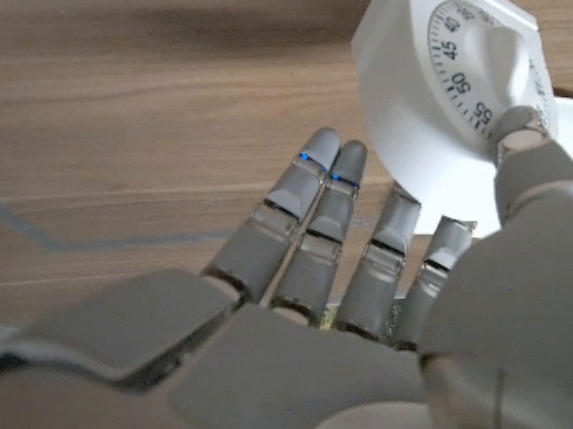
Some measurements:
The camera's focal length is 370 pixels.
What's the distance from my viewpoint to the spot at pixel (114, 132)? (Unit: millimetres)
322 mm
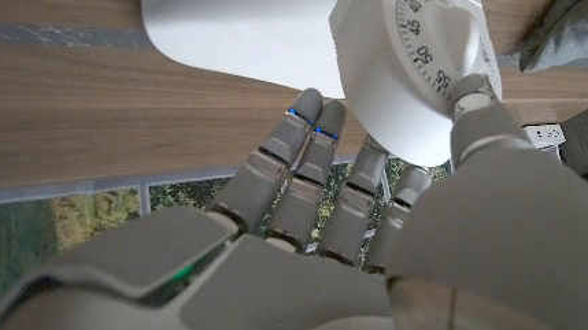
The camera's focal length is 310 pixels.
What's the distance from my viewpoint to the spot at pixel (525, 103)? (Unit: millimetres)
521 mm
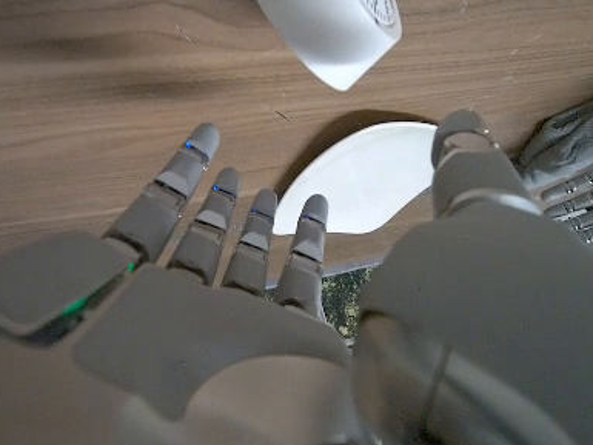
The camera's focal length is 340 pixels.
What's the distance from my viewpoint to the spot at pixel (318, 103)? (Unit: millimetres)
316 mm
